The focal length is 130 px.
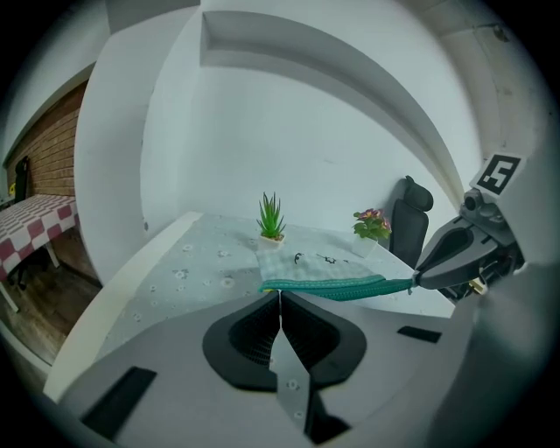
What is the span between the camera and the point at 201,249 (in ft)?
0.827

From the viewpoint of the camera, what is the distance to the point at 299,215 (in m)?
0.559

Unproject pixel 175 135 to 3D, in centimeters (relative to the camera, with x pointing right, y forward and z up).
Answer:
(-34.0, 31.1, 29.3)

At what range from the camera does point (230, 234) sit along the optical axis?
0.344 meters

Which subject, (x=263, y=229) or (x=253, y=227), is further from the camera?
(x=253, y=227)

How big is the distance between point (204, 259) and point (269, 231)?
0.139 m

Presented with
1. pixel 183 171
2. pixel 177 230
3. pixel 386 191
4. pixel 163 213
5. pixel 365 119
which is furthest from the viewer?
pixel 386 191

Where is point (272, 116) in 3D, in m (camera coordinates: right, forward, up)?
(-0.027, 0.398, 0.393)

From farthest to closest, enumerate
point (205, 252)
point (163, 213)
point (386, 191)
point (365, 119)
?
1. point (386, 191)
2. point (365, 119)
3. point (163, 213)
4. point (205, 252)

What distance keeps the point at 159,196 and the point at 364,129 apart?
0.855 meters

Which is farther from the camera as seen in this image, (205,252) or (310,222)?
(310,222)

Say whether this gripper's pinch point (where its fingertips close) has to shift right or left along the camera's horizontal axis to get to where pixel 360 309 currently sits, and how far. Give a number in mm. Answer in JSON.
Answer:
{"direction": "right", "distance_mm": 39}

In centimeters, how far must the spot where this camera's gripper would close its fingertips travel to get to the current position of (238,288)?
11.6

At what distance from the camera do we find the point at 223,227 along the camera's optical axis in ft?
1.224

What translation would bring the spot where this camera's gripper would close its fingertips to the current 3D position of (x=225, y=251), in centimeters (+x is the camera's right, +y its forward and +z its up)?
(-12.5, 15.7, -0.4)

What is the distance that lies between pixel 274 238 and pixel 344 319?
22.5cm

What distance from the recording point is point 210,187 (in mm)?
445

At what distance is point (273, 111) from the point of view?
390mm

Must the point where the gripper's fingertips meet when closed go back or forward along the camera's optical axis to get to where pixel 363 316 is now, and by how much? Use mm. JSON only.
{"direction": "back", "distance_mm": 56}

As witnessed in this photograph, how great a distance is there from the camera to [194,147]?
381 mm

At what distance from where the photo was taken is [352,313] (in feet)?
0.193

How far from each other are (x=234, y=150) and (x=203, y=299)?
0.458 m

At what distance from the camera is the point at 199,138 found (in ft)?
1.226

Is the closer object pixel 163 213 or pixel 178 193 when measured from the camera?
pixel 163 213

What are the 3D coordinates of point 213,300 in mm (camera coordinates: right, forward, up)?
(-91, 156, -104)

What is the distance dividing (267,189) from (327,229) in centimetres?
31.6

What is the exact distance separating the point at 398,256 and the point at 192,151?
1.130m
